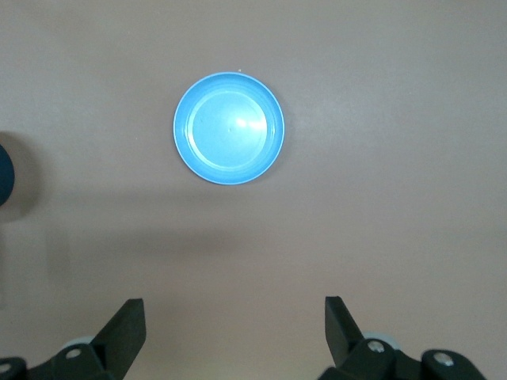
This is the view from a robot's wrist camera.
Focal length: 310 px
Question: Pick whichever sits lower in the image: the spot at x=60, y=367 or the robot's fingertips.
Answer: The spot at x=60, y=367

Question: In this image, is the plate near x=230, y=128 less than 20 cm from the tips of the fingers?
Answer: No

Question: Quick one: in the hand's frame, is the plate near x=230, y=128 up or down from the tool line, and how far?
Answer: Up by 12.7 cm

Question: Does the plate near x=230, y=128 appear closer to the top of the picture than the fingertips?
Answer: Yes

